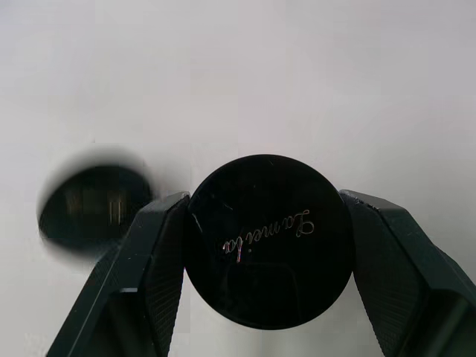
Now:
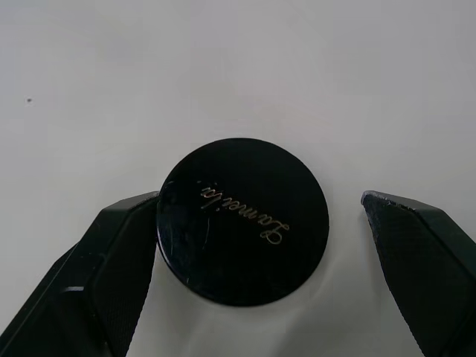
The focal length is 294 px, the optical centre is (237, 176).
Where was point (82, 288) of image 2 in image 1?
on the gripper
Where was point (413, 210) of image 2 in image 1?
on the gripper
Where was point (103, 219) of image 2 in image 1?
on the gripper
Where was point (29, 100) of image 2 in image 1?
out of view
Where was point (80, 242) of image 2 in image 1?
on the gripper
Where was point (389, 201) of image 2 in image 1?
on the gripper
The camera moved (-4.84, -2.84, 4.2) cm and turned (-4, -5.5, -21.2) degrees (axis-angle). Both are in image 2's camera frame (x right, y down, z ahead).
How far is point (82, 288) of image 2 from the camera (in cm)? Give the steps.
In image 1: it moves with the camera, so can't triangulate
Estimated depth ≈ 5.5 cm
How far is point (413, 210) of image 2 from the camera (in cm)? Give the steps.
In image 1: it moves with the camera, so can't triangulate
Estimated depth ≈ 7.3 cm
